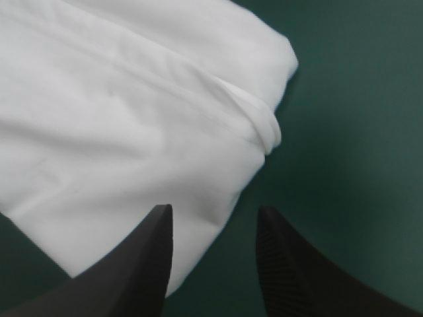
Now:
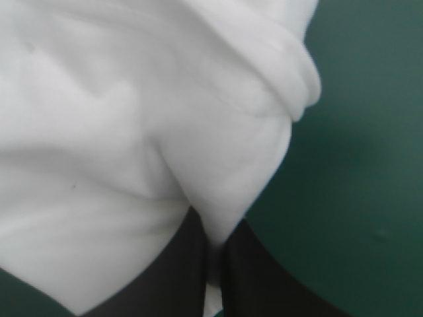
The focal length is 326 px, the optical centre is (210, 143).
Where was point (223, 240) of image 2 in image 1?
on the gripper
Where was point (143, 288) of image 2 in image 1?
on the gripper
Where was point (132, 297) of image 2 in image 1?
on the gripper
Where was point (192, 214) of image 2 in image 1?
on the gripper
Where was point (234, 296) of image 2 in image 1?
on the gripper
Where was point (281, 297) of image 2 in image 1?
on the gripper
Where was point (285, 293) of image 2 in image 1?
on the gripper
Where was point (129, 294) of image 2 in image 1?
on the gripper
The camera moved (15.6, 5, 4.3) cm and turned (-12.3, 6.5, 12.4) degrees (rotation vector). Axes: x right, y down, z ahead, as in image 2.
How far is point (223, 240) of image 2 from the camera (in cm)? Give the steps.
Same point in image 1: it moves with the camera, so can't triangulate
Estimated depth ≈ 9.5 cm
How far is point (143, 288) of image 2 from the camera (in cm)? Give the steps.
Same point in image 1: it moves with the camera, so can't triangulate
Estimated depth ≈ 6.9 cm
